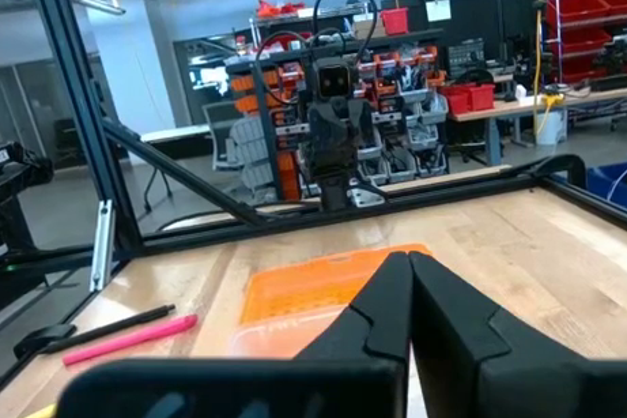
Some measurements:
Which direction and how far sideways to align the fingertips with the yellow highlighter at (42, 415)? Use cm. Maybe 28.7 centimetres to the left.
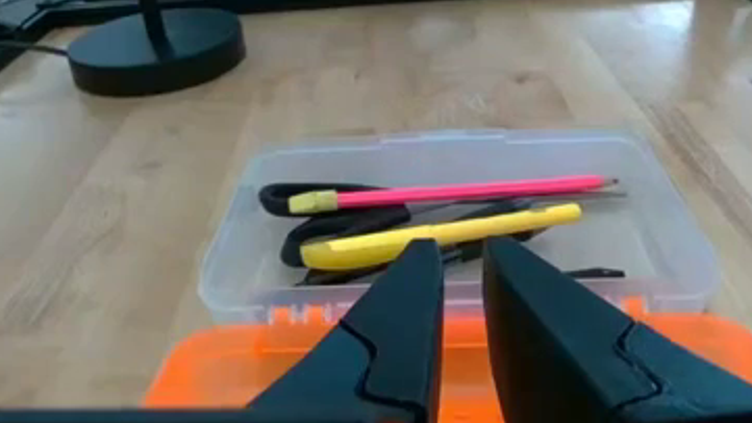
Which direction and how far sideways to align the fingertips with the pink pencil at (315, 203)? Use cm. Maybe 5.1 centimetres to the left.
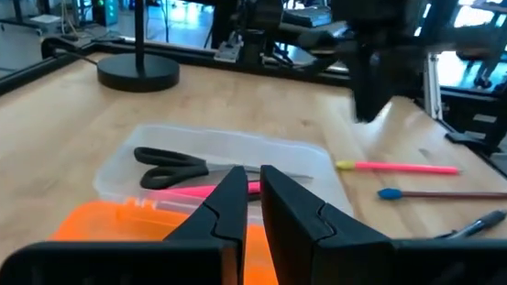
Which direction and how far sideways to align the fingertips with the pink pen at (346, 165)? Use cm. Maybe 14.7 centimetres to the right.
